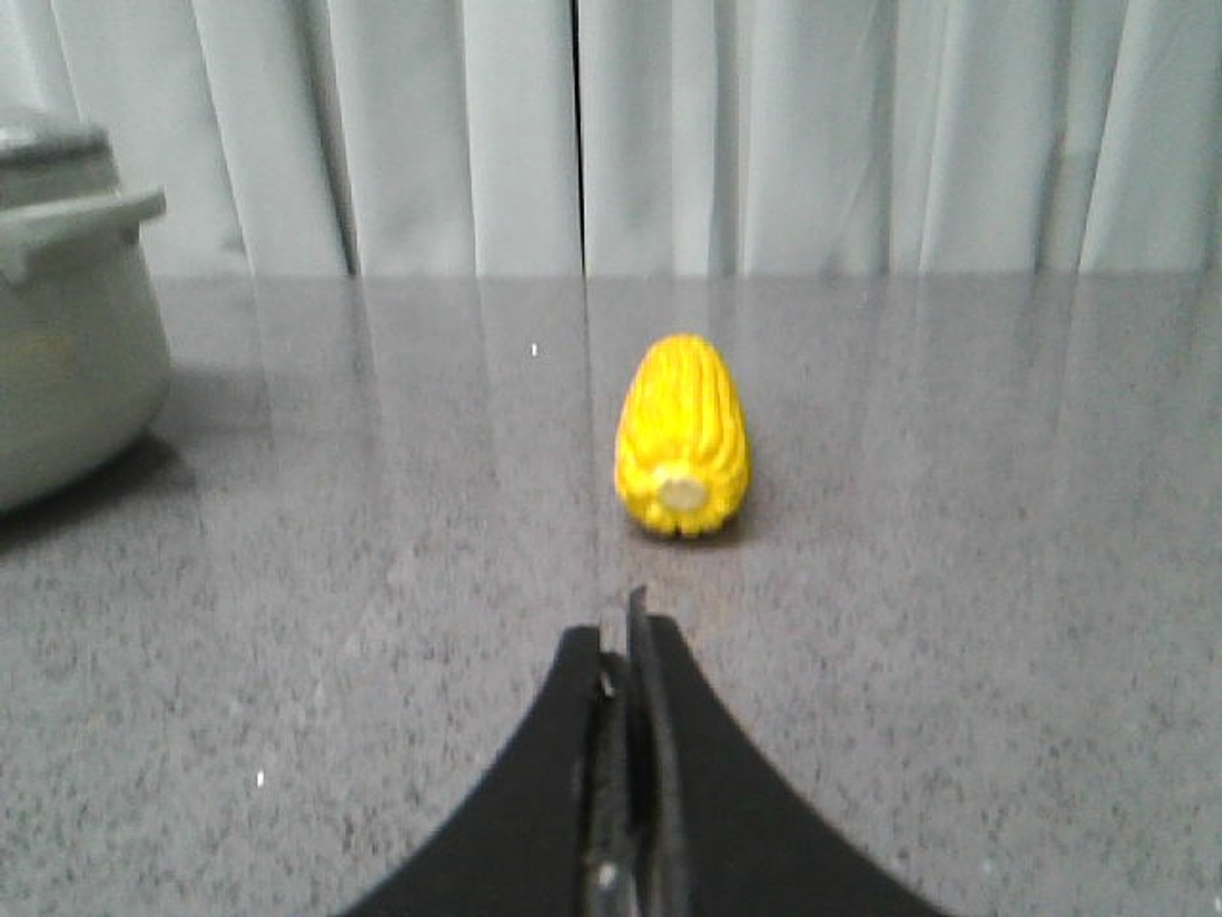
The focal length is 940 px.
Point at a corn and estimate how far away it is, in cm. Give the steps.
Position in the image: (682, 436)
Endpoints: (617, 435), (747, 435)
Size in the image = 747 - 617 = 130 px
Actual size: about 4.9 cm
Depth = focal length * actual size / size in the image = 940 * 4.9 / 130 = 35.4 cm
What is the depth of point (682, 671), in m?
0.098
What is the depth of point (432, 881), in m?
0.065
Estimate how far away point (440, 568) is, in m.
0.344
